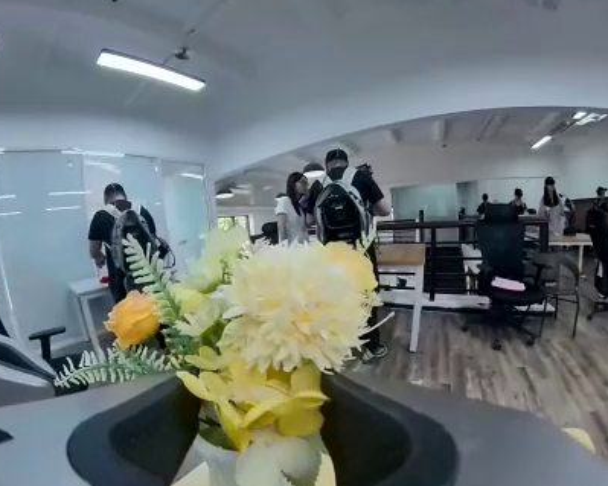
1. Camera-to-surface at (x=305, y=47) range?
roughly 10.2 feet
2. Camera-to-surface at (x=159, y=220) range?
roughly 10.7 feet
3. Camera-to-surface at (x=201, y=47) range?
roughly 8.5 feet
